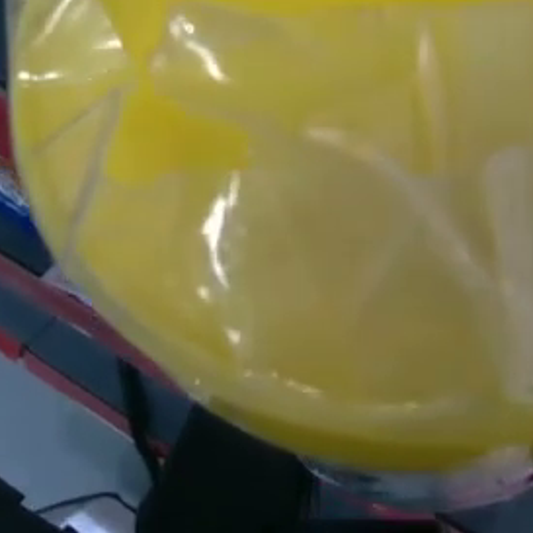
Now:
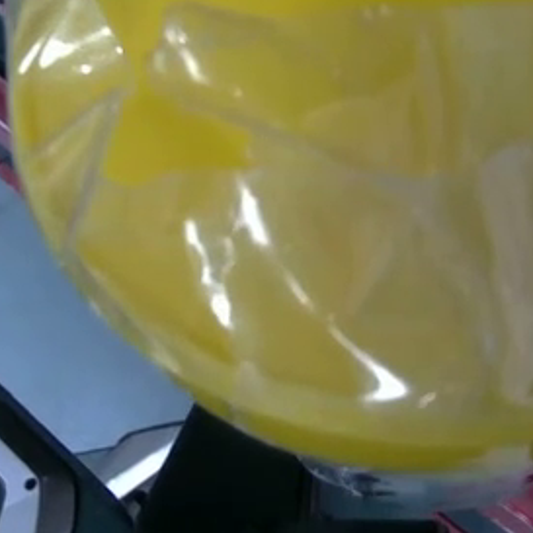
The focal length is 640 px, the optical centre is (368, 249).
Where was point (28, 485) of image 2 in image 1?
out of view
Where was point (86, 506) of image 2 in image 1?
out of view
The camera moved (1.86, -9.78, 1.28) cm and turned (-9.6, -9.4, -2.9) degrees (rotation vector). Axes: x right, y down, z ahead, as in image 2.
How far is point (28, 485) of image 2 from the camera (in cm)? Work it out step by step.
Match in image 1: out of view, so can't triangulate
Estimated depth ≈ 42.3 cm
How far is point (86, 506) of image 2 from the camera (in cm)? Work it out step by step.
Match in image 1: out of view, so can't triangulate
Estimated depth ≈ 42.5 cm
